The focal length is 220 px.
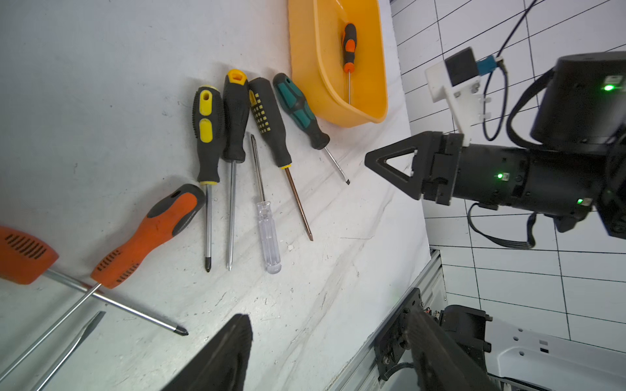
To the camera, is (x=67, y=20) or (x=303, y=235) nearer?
(x=67, y=20)

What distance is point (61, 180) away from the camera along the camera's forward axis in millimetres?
142

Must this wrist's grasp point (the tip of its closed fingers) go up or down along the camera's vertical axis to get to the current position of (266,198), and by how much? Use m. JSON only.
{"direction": "up", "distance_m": 0.048}

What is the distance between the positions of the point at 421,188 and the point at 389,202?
0.842 ft

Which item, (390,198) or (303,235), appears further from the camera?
(390,198)

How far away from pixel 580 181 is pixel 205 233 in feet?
1.042

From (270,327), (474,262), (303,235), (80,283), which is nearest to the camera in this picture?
(80,283)

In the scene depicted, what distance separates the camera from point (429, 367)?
72 mm

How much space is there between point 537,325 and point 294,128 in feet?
2.393

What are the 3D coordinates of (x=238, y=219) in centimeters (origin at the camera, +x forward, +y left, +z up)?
(22.8, 8.6, -2.3)

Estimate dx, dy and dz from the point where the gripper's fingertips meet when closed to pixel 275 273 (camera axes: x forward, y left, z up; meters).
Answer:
(0.145, 0.051, -0.029)

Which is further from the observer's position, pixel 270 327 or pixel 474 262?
pixel 474 262

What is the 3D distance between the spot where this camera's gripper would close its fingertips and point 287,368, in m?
0.213

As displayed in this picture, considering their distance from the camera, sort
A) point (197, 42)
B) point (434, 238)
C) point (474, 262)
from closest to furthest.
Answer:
point (197, 42), point (474, 262), point (434, 238)

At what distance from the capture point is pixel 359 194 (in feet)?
1.308

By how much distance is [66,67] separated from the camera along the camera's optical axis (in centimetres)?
14.8

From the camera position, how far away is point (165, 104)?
0.617 ft

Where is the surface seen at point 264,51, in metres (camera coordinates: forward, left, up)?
(0.271, 0.071, 0.167)

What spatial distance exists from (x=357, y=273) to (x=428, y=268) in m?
0.333

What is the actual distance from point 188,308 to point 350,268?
0.236 m

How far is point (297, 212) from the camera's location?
0.945 ft

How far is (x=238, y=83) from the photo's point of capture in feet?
0.698

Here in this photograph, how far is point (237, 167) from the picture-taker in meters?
0.232

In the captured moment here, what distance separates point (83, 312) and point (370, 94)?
0.407 metres

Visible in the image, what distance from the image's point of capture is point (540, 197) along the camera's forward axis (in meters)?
0.187

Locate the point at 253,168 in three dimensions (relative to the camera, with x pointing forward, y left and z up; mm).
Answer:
(246, 76, 28)

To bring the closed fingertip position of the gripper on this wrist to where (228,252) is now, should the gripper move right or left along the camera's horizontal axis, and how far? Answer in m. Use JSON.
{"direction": "left", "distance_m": 0.091}
